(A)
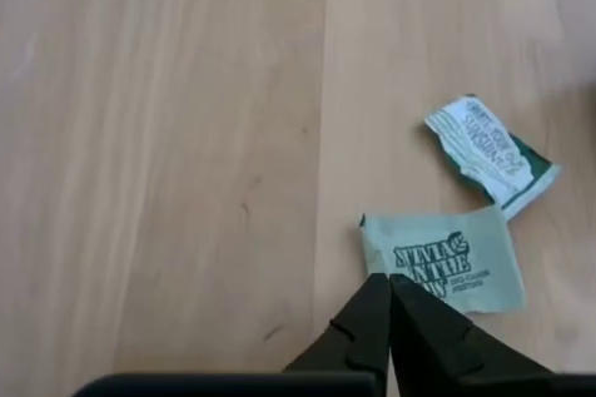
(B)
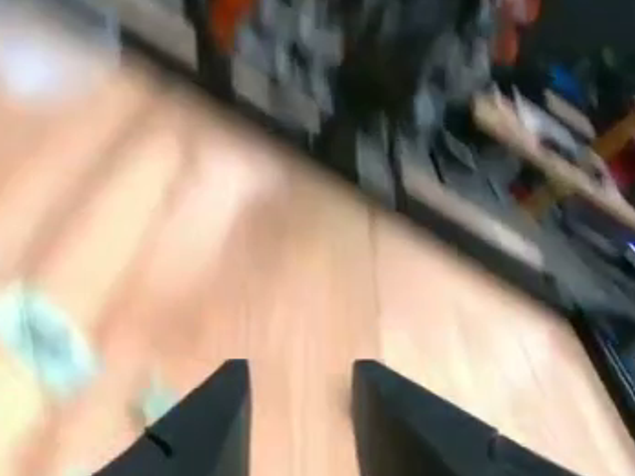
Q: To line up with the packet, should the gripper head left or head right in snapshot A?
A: right
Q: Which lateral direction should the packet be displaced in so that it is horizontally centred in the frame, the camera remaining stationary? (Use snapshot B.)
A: right
